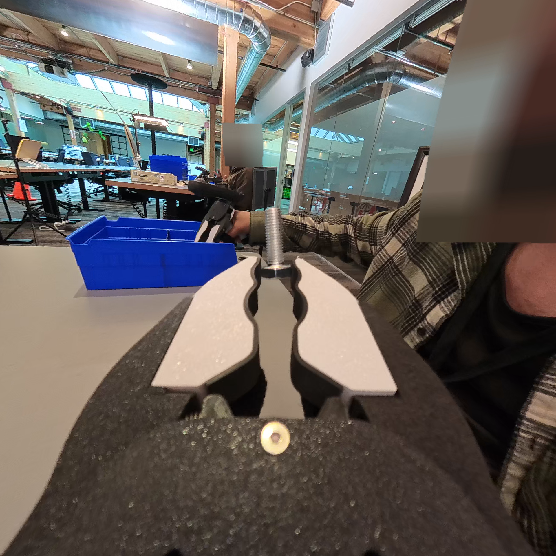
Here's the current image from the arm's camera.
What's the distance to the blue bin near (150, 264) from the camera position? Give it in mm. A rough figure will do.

About 448 mm.

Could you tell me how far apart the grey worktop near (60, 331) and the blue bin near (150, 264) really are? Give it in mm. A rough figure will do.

The distance is about 168 mm.

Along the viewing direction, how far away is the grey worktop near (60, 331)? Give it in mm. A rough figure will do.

328 mm, roughly.

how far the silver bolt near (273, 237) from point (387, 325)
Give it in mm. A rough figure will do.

Just about 70 mm.

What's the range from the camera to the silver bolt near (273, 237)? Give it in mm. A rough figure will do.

The silver bolt near (273, 237) sits about 124 mm away.

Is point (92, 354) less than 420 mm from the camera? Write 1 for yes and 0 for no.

1

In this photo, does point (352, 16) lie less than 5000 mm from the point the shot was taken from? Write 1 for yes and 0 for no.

1

